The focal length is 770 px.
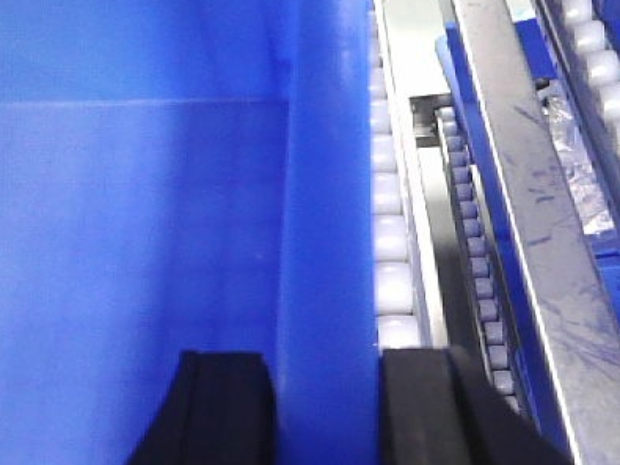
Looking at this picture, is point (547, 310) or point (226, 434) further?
point (547, 310)

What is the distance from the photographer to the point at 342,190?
12.9cm

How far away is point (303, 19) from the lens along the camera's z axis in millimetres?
163

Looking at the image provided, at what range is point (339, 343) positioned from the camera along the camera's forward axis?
112 mm

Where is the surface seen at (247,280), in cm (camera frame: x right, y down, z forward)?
(-2.6, 2.0, 31.8)

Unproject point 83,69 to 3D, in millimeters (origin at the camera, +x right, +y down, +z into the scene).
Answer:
(-91, -65, 305)

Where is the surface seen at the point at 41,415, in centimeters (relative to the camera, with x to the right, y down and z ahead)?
(-9.0, 6.1, 26.1)

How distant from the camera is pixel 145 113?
331 millimetres

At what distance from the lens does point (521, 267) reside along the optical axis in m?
0.389

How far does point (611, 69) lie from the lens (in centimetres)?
52.6

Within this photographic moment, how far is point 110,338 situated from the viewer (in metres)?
0.274

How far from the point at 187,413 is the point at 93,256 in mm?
208

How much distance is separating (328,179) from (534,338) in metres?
0.264

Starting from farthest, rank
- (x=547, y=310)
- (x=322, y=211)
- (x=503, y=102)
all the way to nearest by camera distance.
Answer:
(x=503, y=102), (x=547, y=310), (x=322, y=211)

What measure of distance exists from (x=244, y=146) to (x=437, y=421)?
24.4 centimetres

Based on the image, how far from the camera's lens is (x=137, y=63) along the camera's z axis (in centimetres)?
30.8

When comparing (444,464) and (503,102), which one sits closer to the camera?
(444,464)

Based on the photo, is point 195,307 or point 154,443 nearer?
point 154,443

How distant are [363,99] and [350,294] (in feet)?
0.155

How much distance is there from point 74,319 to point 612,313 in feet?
0.797

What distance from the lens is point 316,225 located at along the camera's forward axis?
0.409 feet

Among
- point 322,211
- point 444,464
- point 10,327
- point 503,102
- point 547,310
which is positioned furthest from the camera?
point 503,102

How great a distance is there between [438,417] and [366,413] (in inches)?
0.41
